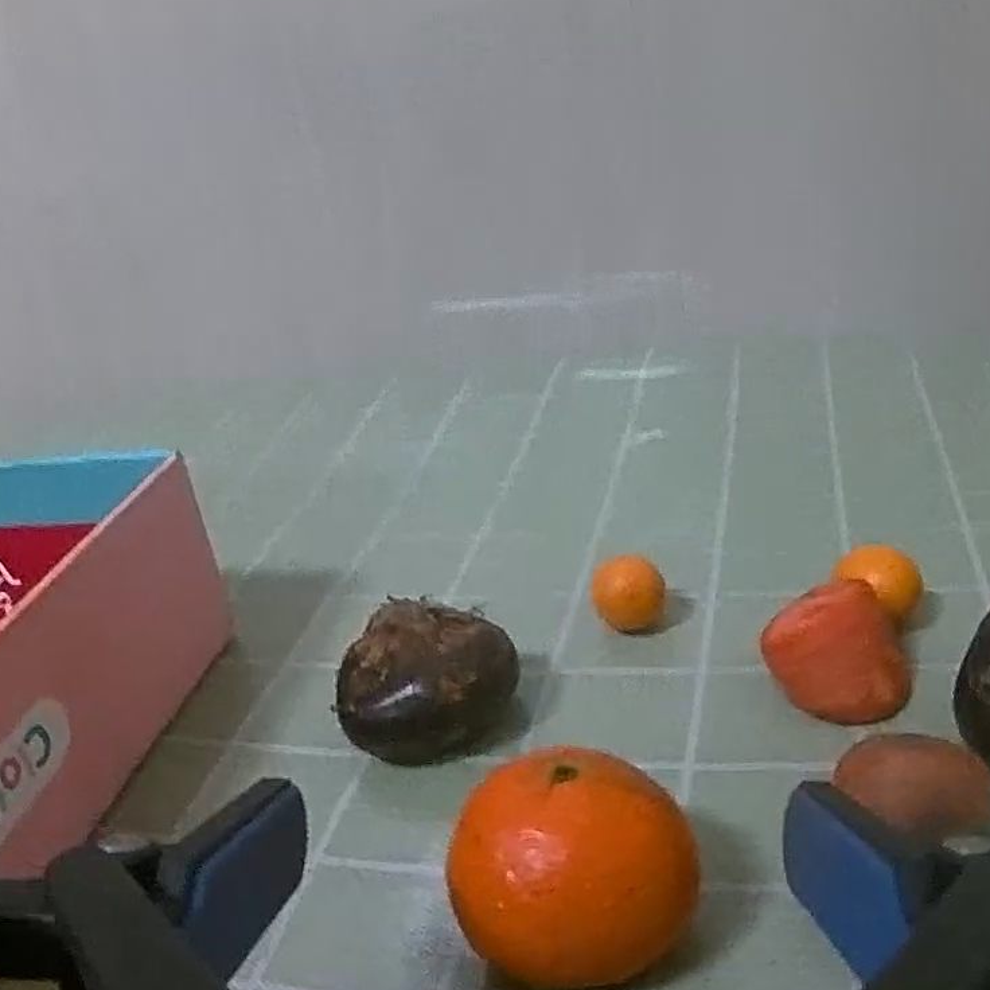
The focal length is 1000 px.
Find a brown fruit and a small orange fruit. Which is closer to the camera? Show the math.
Brown fruit: at (926, 784), depth ≈ 15.2 cm
Small orange fruit: at (889, 572), depth ≈ 22.6 cm
Compare the depths: 15.2 < 22.6
Closer to the camera: brown fruit
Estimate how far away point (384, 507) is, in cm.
33.2
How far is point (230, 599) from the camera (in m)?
0.294
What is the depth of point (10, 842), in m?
0.177
